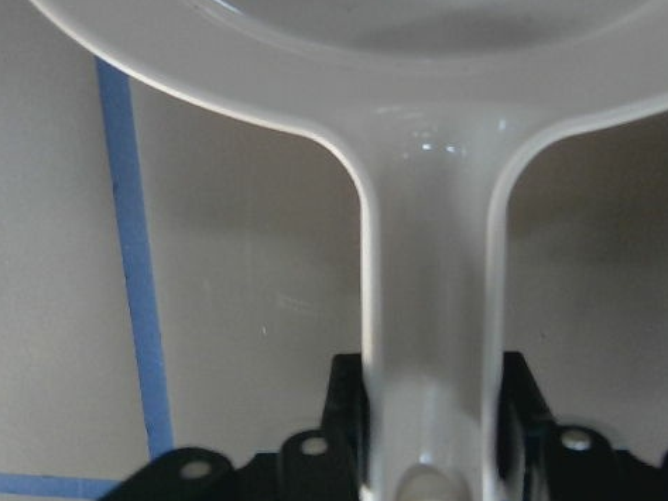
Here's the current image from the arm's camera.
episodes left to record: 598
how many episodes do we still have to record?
There are 598 episodes left to record.

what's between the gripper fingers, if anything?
narrow stem of a glossy whitish object

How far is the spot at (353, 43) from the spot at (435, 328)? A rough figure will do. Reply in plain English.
The estimated distance from the spot at (435, 328) to the spot at (353, 43) is 8cm.

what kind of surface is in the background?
plain greyish flat surface with blue lines

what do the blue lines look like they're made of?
They look like strips of tape.

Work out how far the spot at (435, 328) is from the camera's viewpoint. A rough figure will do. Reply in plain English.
The camera sees the spot at (435, 328) at a depth of 15cm.

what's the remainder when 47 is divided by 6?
The remainder is 5.

